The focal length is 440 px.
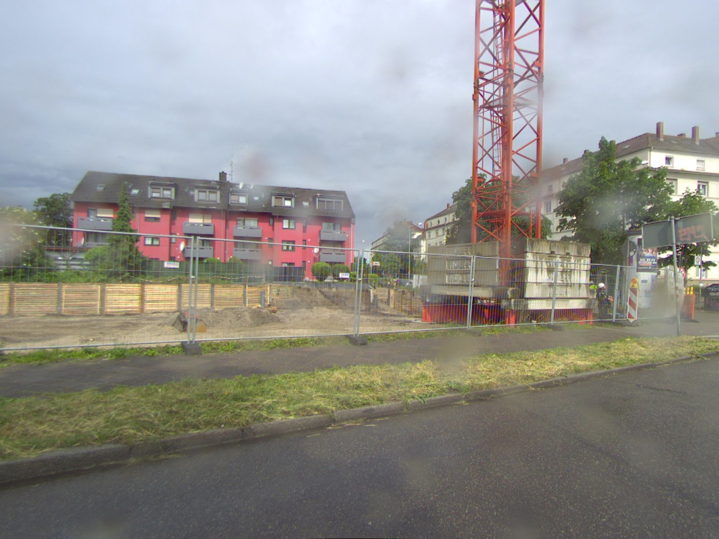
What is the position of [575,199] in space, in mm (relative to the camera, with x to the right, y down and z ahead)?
(12071, -3743, 24712)

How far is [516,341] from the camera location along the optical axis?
9919 mm

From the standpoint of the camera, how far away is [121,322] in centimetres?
2899

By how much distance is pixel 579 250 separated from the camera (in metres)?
17.4

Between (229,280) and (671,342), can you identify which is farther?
(229,280)

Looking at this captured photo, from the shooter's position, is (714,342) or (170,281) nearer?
(714,342)

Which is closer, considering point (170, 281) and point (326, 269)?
point (170, 281)

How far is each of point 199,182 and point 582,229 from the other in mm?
44828

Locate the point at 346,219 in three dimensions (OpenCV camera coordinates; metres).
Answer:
(-1.76, -6.60, 61.08)

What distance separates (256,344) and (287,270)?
3981 centimetres

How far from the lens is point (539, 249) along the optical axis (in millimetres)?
16144

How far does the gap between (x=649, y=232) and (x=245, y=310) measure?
25324 millimetres

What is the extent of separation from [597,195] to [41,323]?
33.5m

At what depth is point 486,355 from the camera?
785 centimetres

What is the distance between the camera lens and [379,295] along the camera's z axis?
5283 cm

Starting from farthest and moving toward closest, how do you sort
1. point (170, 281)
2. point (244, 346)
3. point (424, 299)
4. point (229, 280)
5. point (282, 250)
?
point (282, 250) > point (229, 280) > point (170, 281) > point (424, 299) > point (244, 346)

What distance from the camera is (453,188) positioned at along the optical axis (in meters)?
38.8

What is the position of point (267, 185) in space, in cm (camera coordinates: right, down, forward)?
(-1312, -1144, 6278)

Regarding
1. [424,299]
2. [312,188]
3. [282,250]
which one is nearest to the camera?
[424,299]

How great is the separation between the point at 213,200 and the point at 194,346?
51201 millimetres

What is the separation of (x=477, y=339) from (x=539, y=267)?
7425mm

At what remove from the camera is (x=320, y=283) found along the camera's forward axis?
48800mm

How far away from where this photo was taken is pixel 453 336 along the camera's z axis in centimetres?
1036
